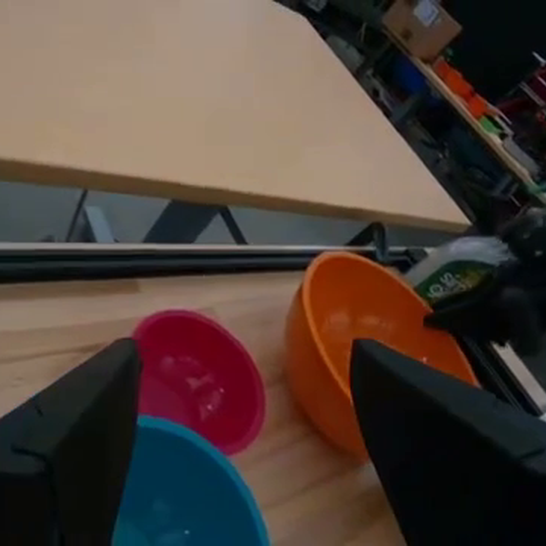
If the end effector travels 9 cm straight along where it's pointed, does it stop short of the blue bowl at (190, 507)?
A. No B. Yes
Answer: B. Yes
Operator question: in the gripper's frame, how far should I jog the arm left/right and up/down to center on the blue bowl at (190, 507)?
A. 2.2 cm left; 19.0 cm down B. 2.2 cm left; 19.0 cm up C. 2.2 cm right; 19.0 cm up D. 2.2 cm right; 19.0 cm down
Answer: A. 2.2 cm left; 19.0 cm down
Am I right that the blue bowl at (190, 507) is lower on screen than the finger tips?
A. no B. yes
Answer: B. yes
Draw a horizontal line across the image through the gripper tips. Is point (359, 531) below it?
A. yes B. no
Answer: A. yes
